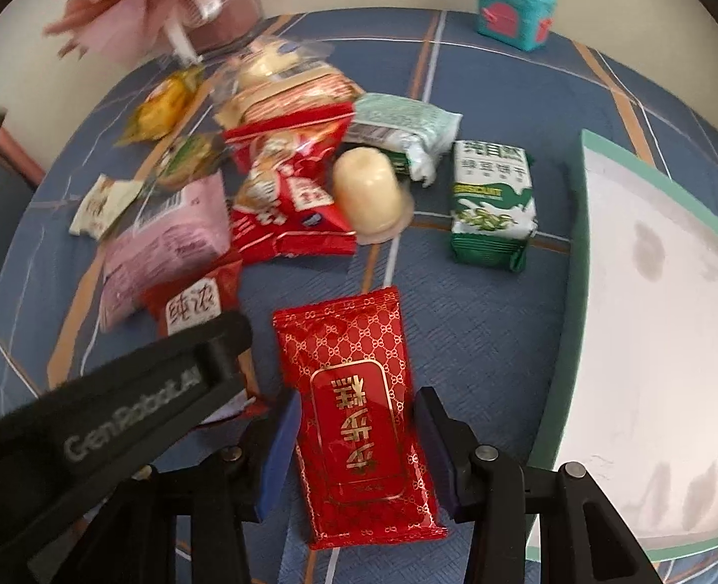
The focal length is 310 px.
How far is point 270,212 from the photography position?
0.141m

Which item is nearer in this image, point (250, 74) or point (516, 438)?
point (516, 438)

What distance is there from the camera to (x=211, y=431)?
0.434ft

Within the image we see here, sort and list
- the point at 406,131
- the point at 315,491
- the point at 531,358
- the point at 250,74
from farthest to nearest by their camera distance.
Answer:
1. the point at 250,74
2. the point at 406,131
3. the point at 531,358
4. the point at 315,491

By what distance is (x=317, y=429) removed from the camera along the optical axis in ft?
0.368

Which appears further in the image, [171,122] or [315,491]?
[171,122]

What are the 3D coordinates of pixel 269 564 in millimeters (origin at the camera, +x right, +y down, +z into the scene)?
(-43, 131, 102)

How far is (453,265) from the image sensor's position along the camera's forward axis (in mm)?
149

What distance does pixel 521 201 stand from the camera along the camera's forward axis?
0.128m

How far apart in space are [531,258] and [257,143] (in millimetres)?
150

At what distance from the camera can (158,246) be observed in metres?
0.139

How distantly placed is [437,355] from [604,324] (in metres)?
0.096

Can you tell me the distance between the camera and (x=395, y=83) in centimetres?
20.8

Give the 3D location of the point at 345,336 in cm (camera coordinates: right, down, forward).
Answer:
(-0.5, 1.8, 12.2)

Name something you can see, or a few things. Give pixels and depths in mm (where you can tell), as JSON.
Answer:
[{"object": "white floor", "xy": [655, 361]}, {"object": "green biscuit pack", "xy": [491, 205], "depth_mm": 129}, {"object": "small teal container", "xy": [511, 10]}, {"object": "pink fan", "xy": [218, 3]}, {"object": "jelly cup", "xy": [374, 194], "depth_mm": 139}]

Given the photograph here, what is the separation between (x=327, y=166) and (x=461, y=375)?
0.383ft

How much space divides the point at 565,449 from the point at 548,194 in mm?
143

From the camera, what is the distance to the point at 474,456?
0.233 ft
